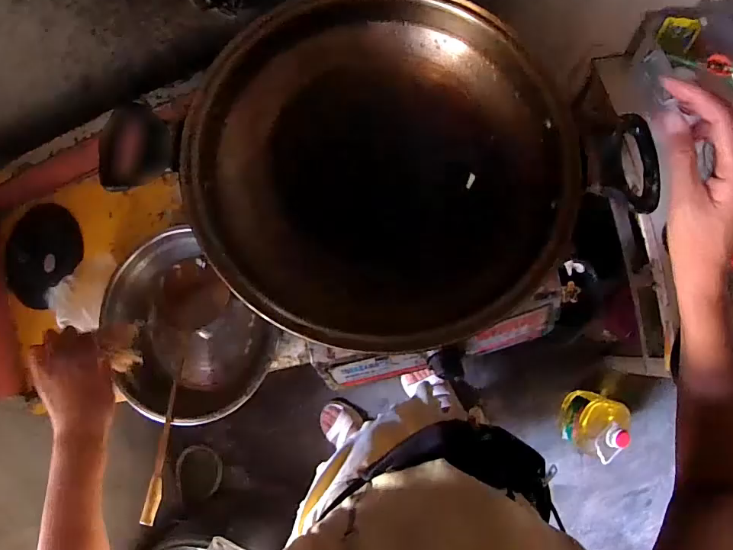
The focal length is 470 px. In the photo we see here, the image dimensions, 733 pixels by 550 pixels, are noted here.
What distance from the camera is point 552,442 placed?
1419 millimetres

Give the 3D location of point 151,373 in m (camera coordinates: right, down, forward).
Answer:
(-0.302, 0.145, 0.609)

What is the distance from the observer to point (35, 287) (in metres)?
0.635

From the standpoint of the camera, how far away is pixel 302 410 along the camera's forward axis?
4.634ft

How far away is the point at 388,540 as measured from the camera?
12.23 inches

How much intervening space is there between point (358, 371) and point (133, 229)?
1.344 ft

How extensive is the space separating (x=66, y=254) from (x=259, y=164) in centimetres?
41.7

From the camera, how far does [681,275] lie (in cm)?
27.1

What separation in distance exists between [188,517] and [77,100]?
4.157 ft

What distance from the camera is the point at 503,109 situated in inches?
18.18

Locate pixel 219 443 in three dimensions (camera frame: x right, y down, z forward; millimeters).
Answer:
(-449, 546, 1378)

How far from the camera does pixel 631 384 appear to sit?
1.440 meters

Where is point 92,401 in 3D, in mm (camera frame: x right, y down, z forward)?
(-263, 129, 391)

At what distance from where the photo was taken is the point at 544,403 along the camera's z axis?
1.404 meters

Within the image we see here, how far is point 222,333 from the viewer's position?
2.187 feet
